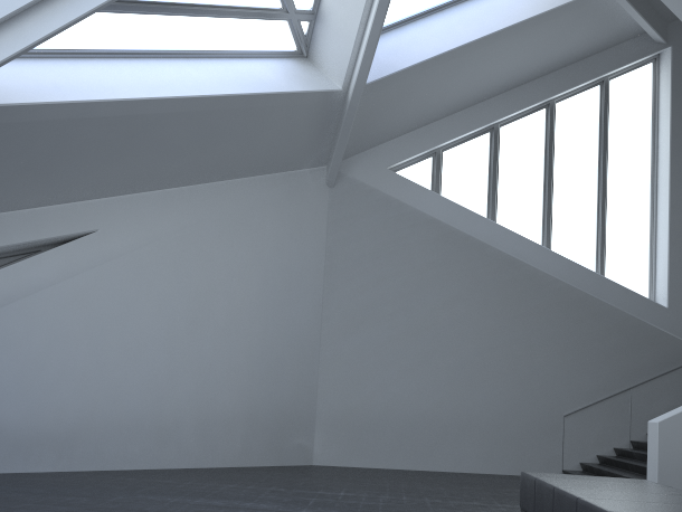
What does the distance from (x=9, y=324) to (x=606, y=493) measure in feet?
27.5

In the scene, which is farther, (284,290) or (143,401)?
(284,290)

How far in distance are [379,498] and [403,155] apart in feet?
29.5

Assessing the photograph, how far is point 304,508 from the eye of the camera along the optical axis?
11.6 m

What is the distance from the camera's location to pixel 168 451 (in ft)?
52.8

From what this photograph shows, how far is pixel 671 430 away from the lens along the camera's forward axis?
14.0 m

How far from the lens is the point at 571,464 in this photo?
20.6 metres

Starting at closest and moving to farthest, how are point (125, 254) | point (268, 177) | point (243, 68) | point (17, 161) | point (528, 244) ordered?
point (17, 161)
point (125, 254)
point (243, 68)
point (268, 177)
point (528, 244)

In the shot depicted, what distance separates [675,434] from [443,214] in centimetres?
791

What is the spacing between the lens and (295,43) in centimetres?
1816

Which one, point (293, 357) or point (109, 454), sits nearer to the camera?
point (109, 454)

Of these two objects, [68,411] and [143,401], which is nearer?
[68,411]

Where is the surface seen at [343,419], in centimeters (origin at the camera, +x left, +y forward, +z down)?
(-5, 1964, 325)

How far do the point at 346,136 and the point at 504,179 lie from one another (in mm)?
4451

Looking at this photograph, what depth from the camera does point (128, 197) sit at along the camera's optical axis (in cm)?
1583

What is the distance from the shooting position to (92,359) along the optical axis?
14.8 meters

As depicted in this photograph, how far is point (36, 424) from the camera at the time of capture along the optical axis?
1392cm

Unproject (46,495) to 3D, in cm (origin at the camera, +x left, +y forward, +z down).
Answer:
(334, 1107, 272)

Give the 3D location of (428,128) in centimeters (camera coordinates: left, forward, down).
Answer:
(-183, 2088, -267)

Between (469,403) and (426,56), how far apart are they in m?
6.99

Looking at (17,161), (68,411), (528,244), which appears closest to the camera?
(17,161)

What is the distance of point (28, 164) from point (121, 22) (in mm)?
2625

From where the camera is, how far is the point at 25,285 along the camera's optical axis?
13.9 meters
